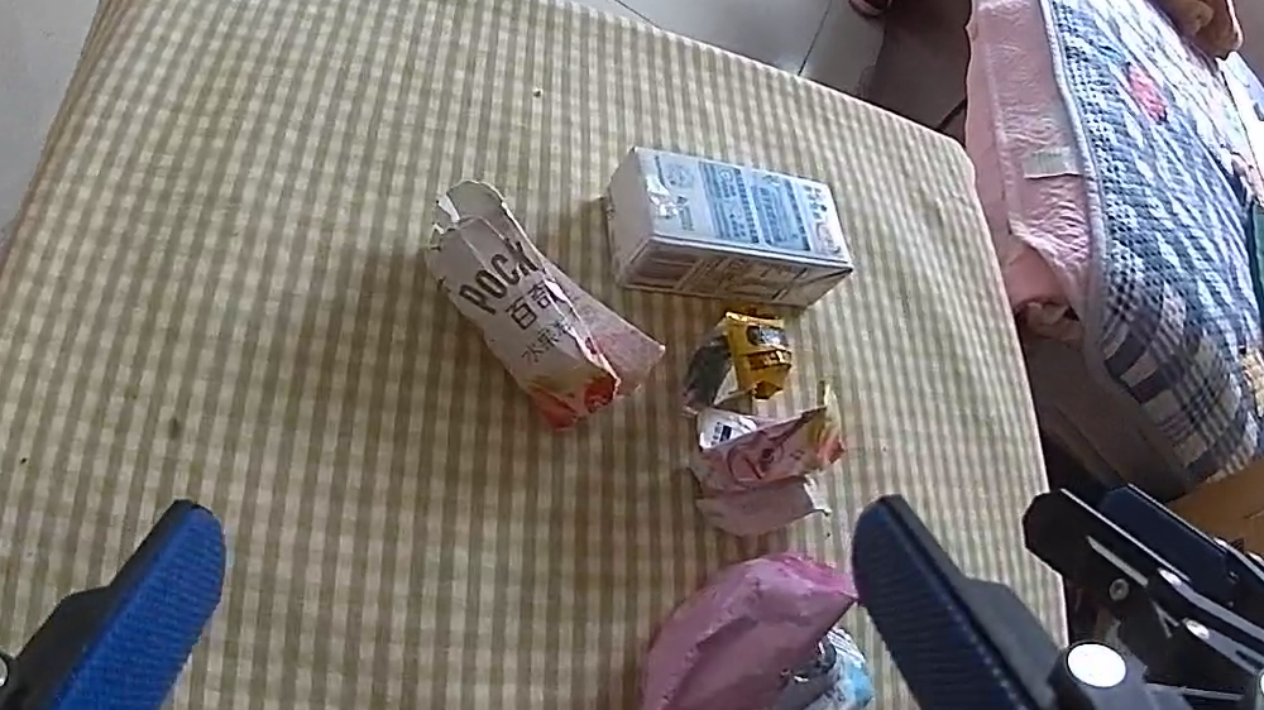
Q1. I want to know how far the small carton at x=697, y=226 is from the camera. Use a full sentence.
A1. The small carton at x=697, y=226 has a depth from the camera of 0.326 meters.

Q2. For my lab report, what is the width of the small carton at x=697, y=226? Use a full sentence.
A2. Side to side, the width of the small carton at x=697, y=226 is about 0.062 meters.

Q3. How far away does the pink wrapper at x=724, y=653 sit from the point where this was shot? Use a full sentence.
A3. The distance between the lens and the pink wrapper at x=724, y=653 is 0.236 meters.

